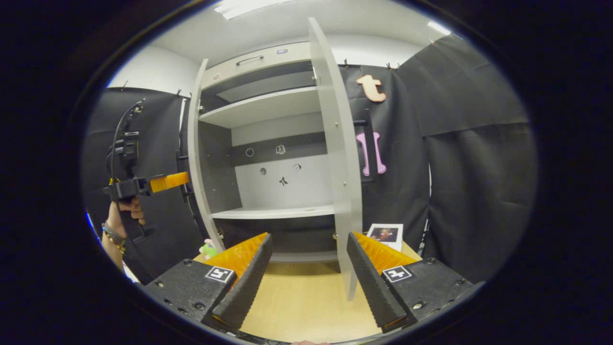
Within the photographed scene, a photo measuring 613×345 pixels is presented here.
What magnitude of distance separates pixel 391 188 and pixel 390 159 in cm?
20.9

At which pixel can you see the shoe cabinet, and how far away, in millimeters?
(268, 143), 765 millimeters

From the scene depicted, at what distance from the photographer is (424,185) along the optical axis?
0.883m

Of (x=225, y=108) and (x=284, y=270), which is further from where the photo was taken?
(x=284, y=270)

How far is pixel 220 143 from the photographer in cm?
65.7

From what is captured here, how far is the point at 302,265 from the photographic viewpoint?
0.677 metres

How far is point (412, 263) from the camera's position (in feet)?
0.231

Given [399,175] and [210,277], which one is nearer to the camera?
[210,277]

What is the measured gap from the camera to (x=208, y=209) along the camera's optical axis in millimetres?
490

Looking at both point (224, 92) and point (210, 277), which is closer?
point (210, 277)

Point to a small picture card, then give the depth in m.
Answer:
[385, 235], 0.660 m

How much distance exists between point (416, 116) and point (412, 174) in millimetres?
479

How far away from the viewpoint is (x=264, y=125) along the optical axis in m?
0.741

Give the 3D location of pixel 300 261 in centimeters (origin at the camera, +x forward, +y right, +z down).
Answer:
(60.7, -1.2, 35.7)

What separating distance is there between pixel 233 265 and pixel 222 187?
26.26 inches

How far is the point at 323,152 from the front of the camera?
2.497 ft

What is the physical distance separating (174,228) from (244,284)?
1.057 m

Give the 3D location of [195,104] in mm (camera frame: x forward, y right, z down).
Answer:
(390, -385, -339)

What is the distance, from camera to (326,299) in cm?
43.2
